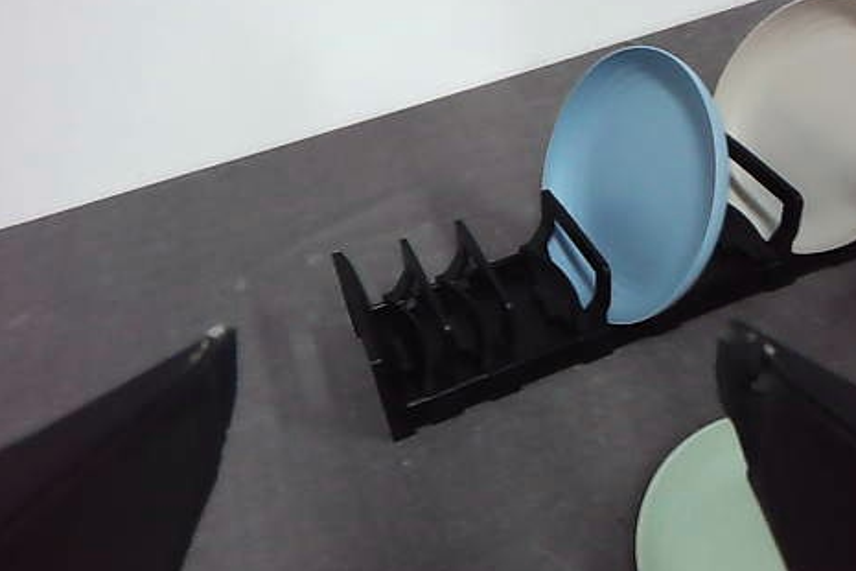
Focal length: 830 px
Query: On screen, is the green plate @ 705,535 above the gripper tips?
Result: No.
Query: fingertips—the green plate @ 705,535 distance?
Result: 42.4cm.
